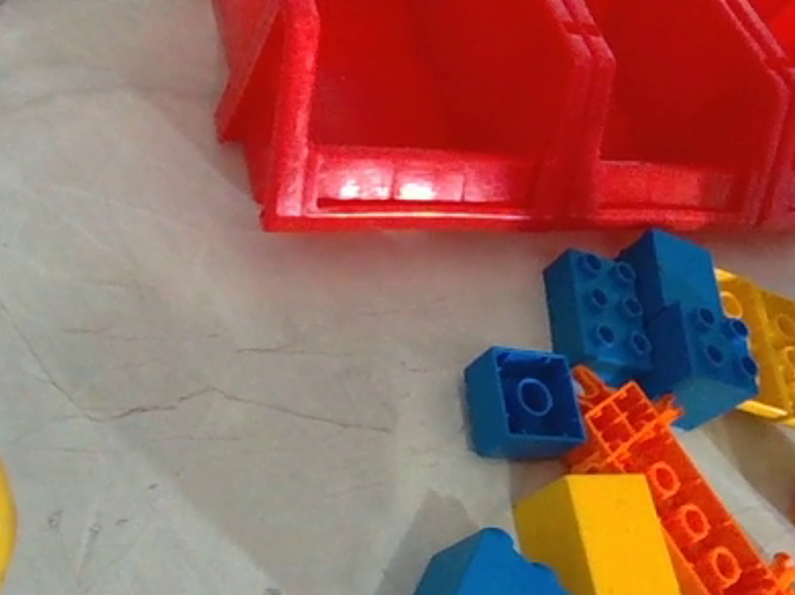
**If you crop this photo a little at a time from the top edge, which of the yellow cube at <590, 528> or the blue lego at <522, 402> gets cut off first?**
the blue lego

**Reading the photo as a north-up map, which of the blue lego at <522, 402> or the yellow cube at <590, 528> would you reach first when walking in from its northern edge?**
the blue lego

